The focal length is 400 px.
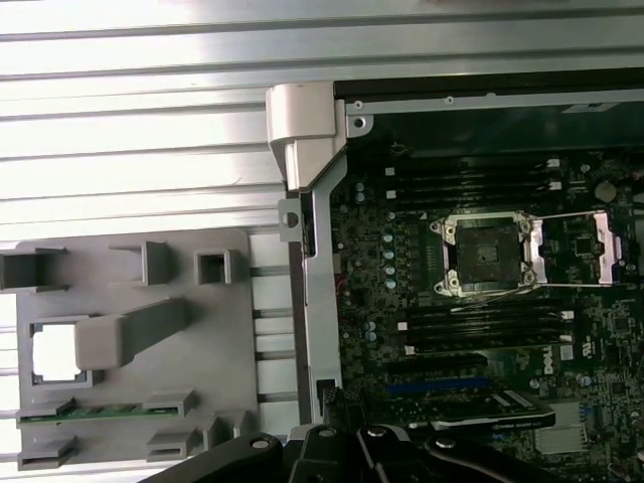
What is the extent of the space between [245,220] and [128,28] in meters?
0.221

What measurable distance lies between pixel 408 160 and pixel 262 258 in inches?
6.40

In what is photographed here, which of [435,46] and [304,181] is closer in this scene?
[304,181]

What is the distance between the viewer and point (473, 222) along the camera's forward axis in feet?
1.190

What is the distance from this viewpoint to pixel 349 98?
0.701 feet

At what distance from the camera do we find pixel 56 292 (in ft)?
1.211

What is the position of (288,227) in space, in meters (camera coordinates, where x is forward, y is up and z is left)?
(0.228, 0.010, 0.018)

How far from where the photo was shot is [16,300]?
0.369 metres

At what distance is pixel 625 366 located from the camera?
1.194 feet

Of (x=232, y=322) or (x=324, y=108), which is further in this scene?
(x=232, y=322)

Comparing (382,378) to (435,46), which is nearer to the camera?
(382,378)

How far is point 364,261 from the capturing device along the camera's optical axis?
1.183 feet

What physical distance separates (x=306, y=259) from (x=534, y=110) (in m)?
0.157

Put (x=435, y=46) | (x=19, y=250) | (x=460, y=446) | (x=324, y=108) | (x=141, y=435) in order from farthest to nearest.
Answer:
(x=435, y=46) → (x=141, y=435) → (x=19, y=250) → (x=324, y=108) → (x=460, y=446)

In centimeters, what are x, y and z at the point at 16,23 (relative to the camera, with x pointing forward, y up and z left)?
(38.3, 21.5, 29.4)

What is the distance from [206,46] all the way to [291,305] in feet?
0.865

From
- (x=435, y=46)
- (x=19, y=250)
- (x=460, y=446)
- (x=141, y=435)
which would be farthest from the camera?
(x=435, y=46)

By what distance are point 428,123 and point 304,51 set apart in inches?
7.86

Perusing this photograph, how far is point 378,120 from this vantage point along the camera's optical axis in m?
0.225

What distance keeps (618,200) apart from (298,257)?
0.303 metres

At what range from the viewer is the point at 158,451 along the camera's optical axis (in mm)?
350

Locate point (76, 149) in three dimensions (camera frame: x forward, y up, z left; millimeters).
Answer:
(380, 93, 234)

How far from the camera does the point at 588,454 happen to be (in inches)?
14.22
